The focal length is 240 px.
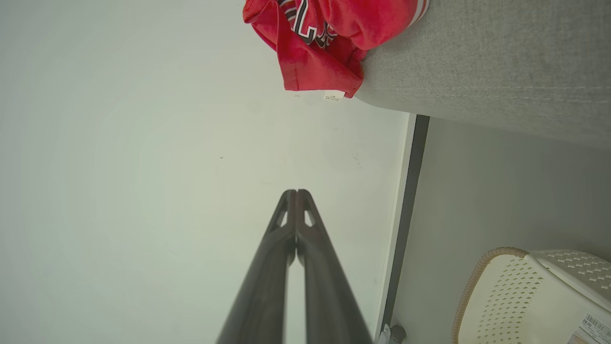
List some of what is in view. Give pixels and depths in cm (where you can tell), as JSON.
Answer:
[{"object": "label", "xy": [590, 327]}, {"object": "basket", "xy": [525, 296], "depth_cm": 39.8}]

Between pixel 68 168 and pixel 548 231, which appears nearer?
pixel 548 231

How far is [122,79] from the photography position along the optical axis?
1.714ft

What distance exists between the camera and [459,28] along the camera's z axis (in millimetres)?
148

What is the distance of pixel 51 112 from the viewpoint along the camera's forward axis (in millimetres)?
526

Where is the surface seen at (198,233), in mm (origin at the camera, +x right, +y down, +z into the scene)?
(-341, 140, 725)

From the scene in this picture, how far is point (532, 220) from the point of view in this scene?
16.35 inches

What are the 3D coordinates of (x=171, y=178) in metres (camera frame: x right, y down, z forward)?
(-0.377, -0.029, 0.641)

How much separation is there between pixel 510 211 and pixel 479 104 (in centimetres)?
41.2

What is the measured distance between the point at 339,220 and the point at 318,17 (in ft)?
2.013

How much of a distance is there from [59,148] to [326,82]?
71.9 cm

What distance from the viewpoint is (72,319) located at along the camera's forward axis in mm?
812

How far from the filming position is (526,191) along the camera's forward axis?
1.387ft

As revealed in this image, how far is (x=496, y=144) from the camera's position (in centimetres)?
47.5

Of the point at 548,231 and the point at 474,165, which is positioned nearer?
the point at 548,231

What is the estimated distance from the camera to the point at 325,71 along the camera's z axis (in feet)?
0.854

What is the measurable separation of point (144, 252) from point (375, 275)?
0.808 meters

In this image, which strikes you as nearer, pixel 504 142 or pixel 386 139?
pixel 504 142
